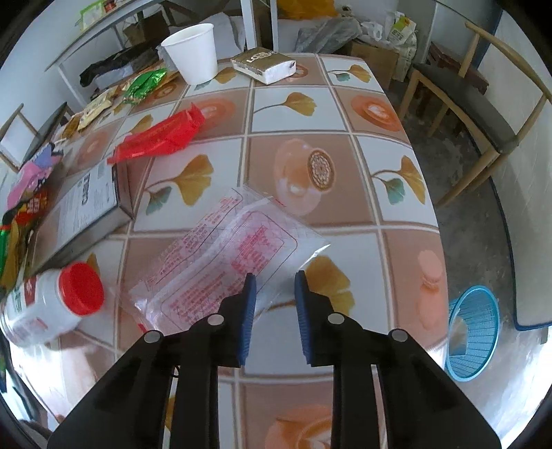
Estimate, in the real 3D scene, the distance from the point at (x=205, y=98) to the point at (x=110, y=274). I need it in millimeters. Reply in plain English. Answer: The actual distance between the point at (x=205, y=98) and the point at (x=110, y=274) is close to 222 millimetres.
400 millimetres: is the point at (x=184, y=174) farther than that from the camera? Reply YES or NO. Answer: NO
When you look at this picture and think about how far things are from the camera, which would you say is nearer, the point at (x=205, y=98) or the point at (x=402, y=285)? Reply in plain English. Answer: Looking at the point at (x=205, y=98) and the point at (x=402, y=285), what sits nearer the lens is the point at (x=402, y=285).
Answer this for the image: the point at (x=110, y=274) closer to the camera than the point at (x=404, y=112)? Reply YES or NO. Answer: YES
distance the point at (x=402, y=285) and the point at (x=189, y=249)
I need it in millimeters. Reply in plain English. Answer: The direct distance between the point at (x=402, y=285) and the point at (x=189, y=249) works out to 150 millimetres.
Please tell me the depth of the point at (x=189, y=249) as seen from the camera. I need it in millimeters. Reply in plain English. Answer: The point at (x=189, y=249) appears at a camera distance of 140 millimetres.
